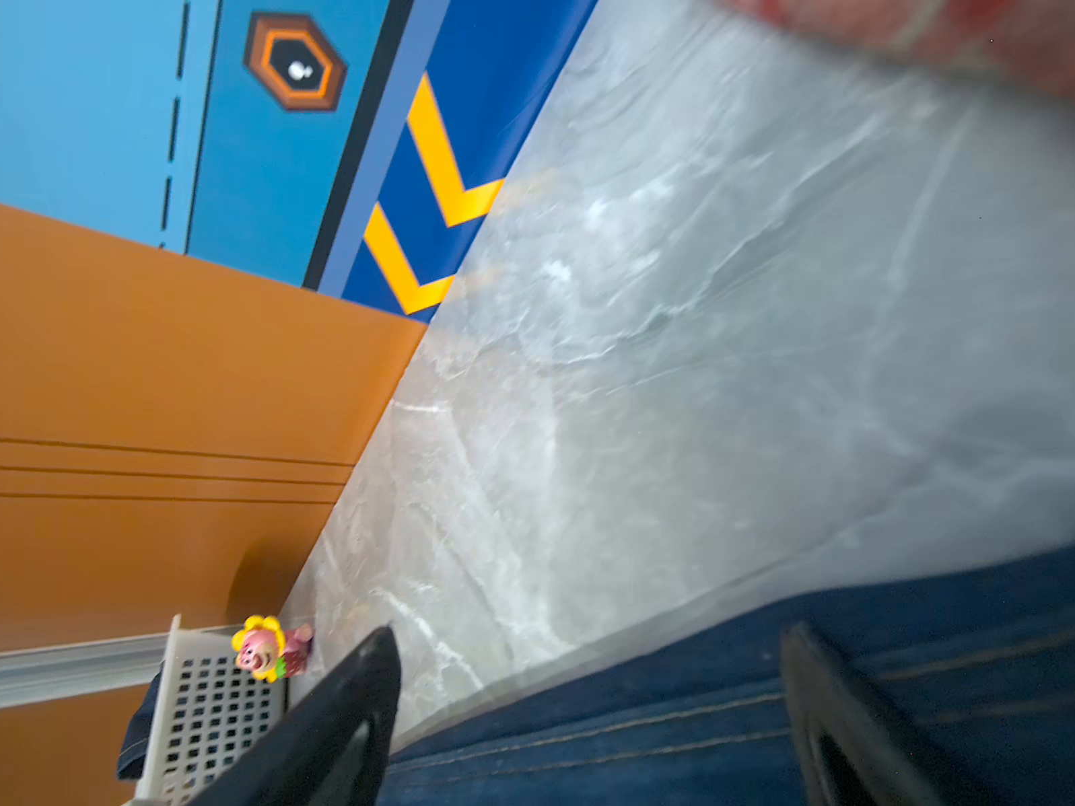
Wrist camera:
width of the small yellow flower toy at pixel (271, 648) (centimeters): 7.0
